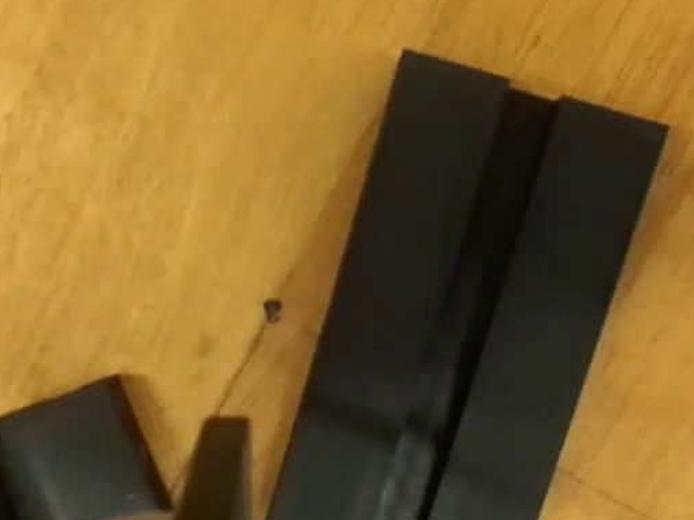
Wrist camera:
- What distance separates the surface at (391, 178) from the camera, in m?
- 0.233 metres from the camera.
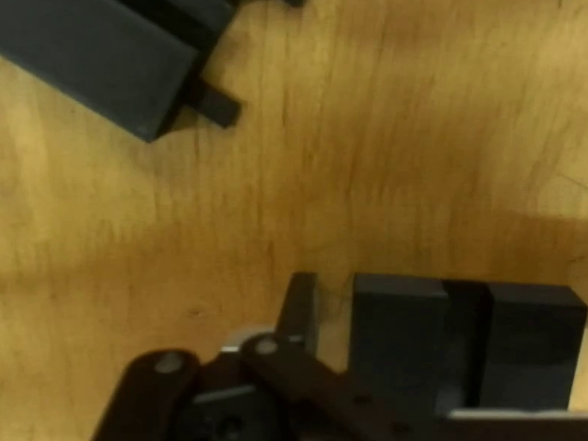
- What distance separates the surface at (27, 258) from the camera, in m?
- 0.167 metres from the camera.
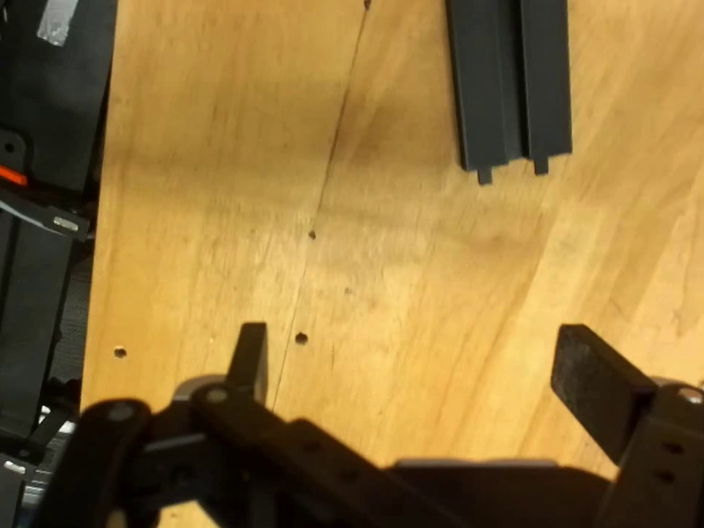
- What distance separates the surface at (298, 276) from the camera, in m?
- 0.368 metres from the camera.
